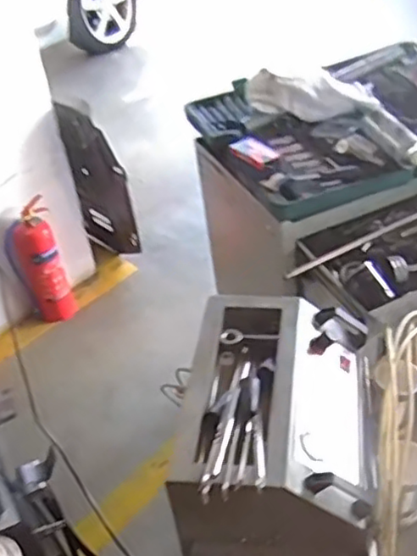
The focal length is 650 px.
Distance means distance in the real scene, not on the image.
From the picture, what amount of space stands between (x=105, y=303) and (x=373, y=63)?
1.512 m

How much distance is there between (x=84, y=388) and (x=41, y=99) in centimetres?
103.3

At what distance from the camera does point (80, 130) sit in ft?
8.107

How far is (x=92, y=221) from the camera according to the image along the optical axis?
286.1 centimetres

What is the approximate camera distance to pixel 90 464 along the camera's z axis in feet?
7.280

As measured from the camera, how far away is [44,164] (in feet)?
8.452

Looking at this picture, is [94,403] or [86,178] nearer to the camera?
[94,403]

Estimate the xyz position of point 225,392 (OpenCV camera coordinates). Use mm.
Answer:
(28, 186, 1043)

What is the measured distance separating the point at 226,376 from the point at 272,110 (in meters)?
0.742

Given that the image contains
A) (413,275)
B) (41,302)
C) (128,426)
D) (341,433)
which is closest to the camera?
(341,433)

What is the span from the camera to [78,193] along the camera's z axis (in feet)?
9.063

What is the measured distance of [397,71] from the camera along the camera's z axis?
1.681 meters

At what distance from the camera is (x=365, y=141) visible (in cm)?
146.2

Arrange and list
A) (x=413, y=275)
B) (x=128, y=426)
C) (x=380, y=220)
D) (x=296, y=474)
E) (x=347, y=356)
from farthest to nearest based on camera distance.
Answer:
(x=128, y=426)
(x=380, y=220)
(x=413, y=275)
(x=347, y=356)
(x=296, y=474)

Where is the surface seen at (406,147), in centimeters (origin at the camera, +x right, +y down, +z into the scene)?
(42.3, -27.6, 138.6)

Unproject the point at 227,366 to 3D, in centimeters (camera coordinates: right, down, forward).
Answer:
(3.3, 15.2, 110.9)

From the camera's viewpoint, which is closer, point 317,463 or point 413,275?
point 317,463

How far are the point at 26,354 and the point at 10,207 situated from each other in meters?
0.559

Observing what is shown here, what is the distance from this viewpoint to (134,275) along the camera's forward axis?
9.588 feet

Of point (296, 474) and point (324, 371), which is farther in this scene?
point (324, 371)

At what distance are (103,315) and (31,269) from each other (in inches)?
13.03

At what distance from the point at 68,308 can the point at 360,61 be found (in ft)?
5.062

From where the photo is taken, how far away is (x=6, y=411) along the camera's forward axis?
3.503 ft
